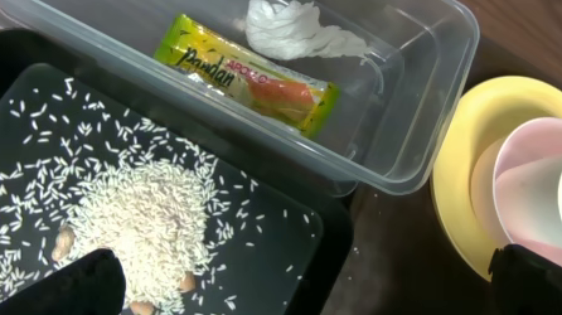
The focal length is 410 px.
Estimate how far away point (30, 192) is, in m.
0.273
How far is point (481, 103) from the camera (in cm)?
36.0
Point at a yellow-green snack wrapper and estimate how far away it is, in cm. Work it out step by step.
Pixel: (291, 97)
Edge pixels: (167, 34), (327, 114)
Size in the image = √((327 − 167)² + (114 − 34)²) = 179 px
True size ≈ 13.2 cm
Depth = focal length × true size / size in the image = 410 × 13.2 / 179 = 30.2 cm
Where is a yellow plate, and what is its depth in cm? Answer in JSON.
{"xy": [507, 100], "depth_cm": 36.7}
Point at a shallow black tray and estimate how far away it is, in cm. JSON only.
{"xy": [11, 49], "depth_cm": 27.3}
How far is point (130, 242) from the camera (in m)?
0.281
